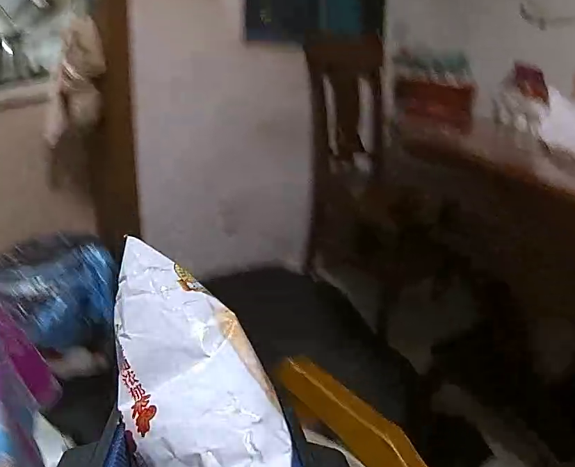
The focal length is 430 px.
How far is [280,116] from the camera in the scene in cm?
139.3

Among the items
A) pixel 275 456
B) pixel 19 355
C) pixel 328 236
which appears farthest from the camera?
pixel 328 236

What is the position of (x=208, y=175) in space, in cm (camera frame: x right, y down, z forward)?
(-23.5, -18.0, 129.2)

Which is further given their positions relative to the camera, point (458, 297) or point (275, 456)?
point (458, 297)

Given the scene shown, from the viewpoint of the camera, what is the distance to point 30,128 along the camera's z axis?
44.30 inches

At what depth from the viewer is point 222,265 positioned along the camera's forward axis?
1.447m

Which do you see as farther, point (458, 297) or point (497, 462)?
point (458, 297)

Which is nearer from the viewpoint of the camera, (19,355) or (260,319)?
(19,355)

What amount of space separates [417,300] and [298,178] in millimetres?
638

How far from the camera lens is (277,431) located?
87 mm

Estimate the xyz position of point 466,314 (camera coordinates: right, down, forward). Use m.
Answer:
(0.666, 0.267, 1.454)

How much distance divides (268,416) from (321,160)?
1465mm

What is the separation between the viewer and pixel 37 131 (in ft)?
3.748

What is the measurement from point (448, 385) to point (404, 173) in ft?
2.380

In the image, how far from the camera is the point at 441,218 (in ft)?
2.514

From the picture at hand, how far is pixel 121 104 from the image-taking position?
1.044 metres

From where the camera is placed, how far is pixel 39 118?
1.131 m

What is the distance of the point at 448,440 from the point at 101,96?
128.0cm

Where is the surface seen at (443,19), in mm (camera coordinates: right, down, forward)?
(692, -919, 1574)

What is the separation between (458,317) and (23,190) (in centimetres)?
155.8

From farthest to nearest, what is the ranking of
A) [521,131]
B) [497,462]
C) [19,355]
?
[521,131] → [497,462] → [19,355]

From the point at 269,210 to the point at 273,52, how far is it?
54.6 cm

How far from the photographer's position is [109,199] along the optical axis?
4.082 ft
